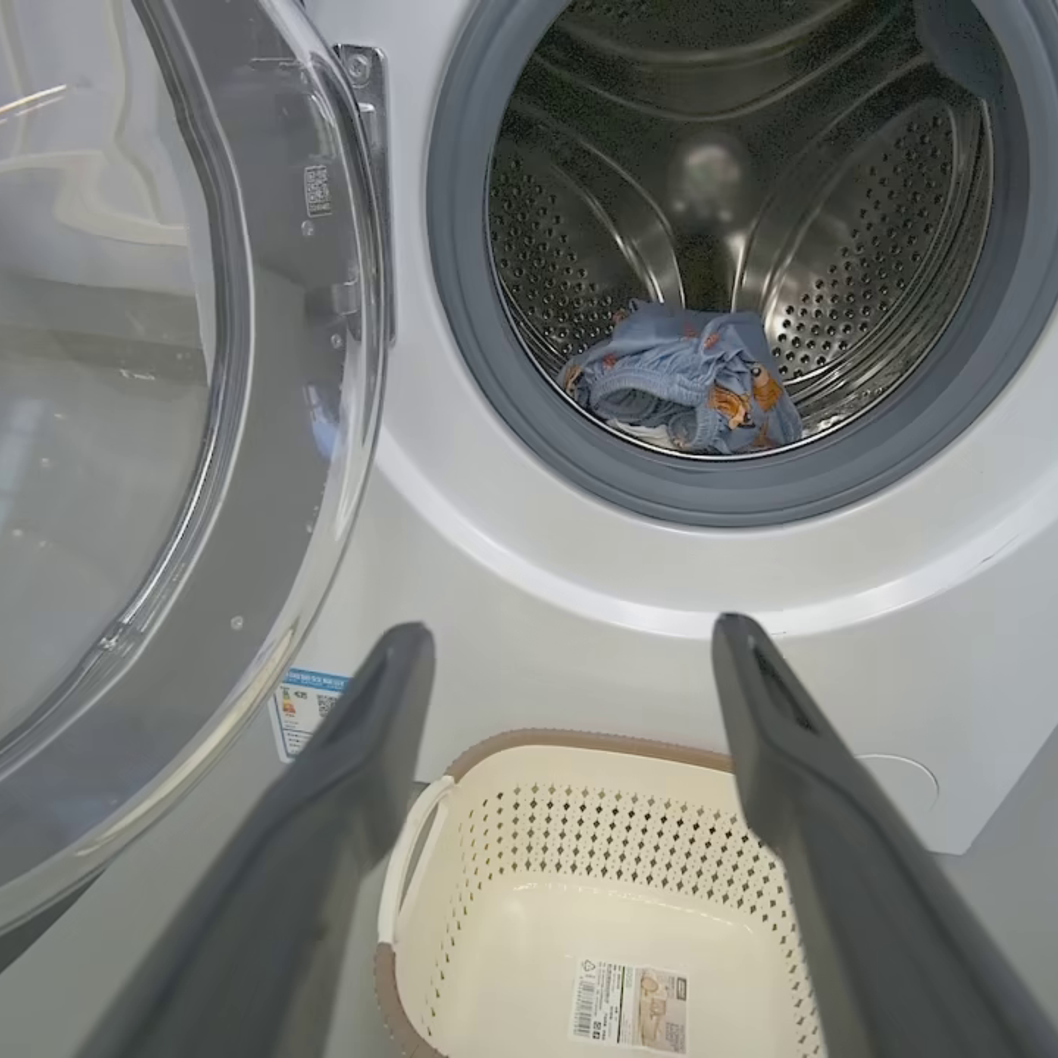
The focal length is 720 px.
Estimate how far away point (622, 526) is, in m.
0.433
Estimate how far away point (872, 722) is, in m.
0.483
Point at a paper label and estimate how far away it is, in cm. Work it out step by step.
Location: (631, 997)
Endpoints: (573, 998), (686, 1015)
Size in pixels = √((686 − 573)² + (1015 − 998)²) = 114 px
Actual size ≈ 7.3 cm
Depth = focal length × actual size ÷ size in pixels = 720 × 7.3 ÷ 114 = 46.1 cm
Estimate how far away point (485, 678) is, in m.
0.487
